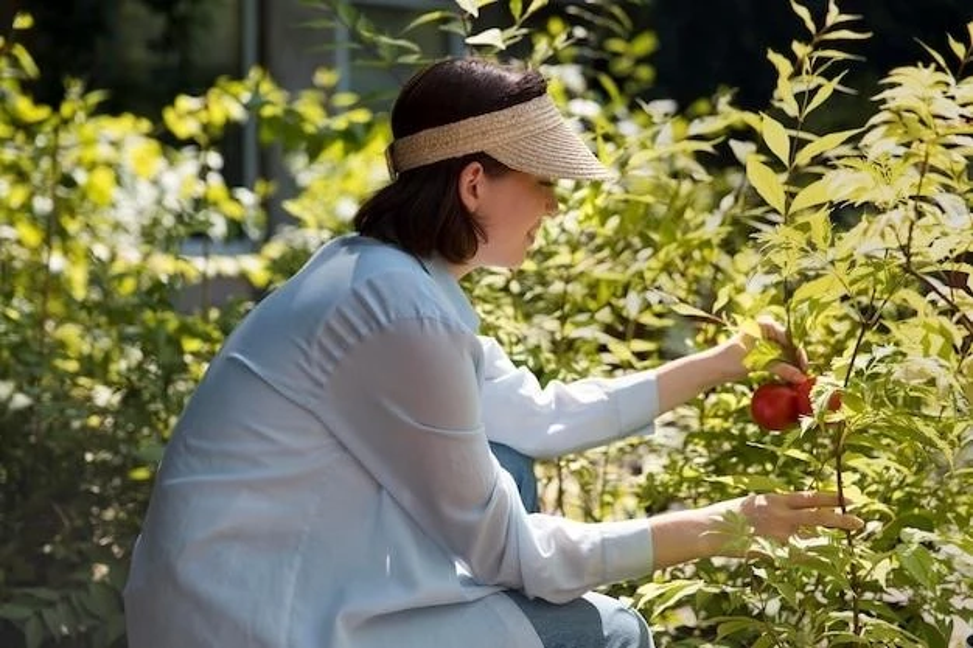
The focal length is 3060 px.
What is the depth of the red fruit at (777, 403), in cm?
442.6
